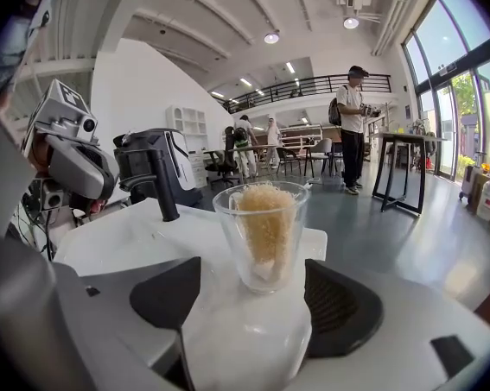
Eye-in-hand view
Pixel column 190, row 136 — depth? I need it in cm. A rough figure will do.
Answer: Approximately 281 cm.
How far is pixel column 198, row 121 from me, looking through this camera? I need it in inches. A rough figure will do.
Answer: Depth: 114 in.
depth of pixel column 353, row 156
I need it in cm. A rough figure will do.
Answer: Somewhere near 130 cm.
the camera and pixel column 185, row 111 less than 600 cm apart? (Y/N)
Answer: Y
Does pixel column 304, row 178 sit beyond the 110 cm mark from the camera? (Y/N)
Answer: Y
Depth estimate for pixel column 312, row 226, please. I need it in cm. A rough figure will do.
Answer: I'd estimate 99 cm.
